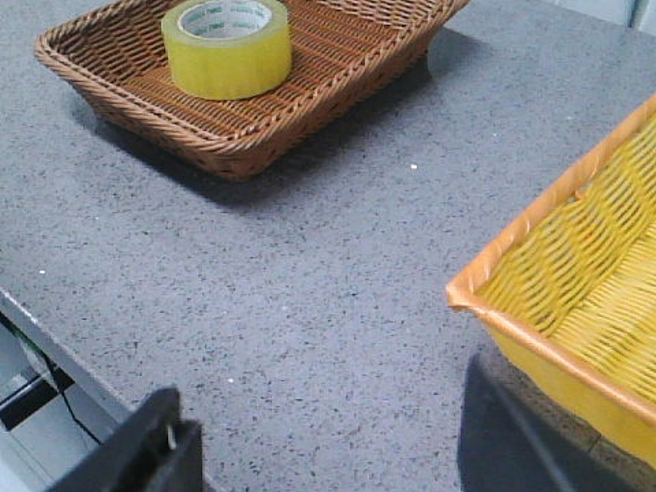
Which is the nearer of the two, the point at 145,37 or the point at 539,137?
the point at 539,137

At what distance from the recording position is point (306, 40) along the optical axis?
66.7cm

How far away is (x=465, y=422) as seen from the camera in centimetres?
11.0

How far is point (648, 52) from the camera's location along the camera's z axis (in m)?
0.675

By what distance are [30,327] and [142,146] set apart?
189 millimetres

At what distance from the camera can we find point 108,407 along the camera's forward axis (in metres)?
0.399

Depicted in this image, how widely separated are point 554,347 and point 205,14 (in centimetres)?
45.0

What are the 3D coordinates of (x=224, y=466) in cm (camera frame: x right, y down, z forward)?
(-5.4, 11.6, 35.3)

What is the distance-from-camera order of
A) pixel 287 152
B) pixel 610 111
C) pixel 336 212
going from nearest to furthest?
pixel 336 212 < pixel 287 152 < pixel 610 111

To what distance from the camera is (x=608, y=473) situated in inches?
3.24

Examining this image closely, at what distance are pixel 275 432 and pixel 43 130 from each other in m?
0.361

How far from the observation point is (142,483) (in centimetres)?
8.5

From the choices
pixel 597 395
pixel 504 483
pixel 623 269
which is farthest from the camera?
pixel 623 269

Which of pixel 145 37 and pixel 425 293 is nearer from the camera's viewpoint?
pixel 425 293

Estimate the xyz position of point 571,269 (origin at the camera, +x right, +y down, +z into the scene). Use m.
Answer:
(0.147, 0.014, 0.410)

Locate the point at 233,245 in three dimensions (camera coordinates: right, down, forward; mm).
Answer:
(-67, 0, 474)

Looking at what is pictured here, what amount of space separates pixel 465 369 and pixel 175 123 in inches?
10.08

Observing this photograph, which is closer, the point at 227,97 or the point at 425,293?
the point at 425,293

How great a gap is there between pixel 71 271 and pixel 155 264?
0.183 ft

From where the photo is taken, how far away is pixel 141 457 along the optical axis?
0.087 metres

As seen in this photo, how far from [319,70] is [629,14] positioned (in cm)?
33.9

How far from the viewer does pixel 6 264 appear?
45.9 cm

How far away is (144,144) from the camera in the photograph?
1.845ft
